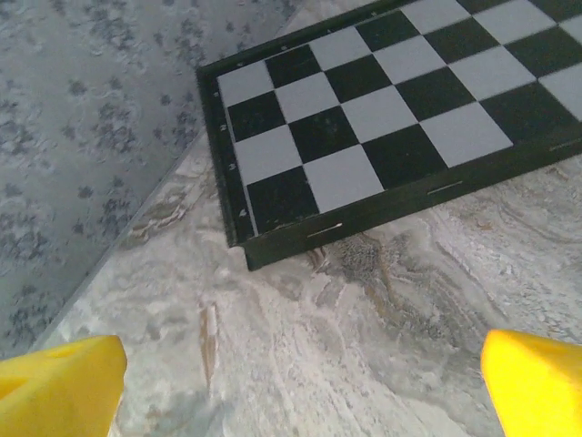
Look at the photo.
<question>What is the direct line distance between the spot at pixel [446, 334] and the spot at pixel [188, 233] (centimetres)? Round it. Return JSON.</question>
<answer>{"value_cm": 19}</answer>
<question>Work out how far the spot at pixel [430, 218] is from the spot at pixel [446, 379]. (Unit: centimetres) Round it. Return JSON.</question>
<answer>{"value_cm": 10}</answer>
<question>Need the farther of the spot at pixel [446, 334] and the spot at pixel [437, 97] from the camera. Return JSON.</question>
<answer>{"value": "spot at pixel [437, 97]"}</answer>
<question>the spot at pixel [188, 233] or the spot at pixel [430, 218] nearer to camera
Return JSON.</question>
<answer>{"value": "spot at pixel [430, 218]"}</answer>
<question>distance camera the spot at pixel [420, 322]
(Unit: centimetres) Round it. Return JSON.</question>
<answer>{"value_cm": 21}</answer>
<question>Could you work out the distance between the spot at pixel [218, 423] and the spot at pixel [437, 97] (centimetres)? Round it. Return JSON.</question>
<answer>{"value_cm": 25}</answer>
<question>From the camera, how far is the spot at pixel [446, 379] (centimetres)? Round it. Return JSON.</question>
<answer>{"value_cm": 19}</answer>
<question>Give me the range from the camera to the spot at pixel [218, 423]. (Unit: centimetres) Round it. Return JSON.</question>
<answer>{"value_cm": 21}</answer>
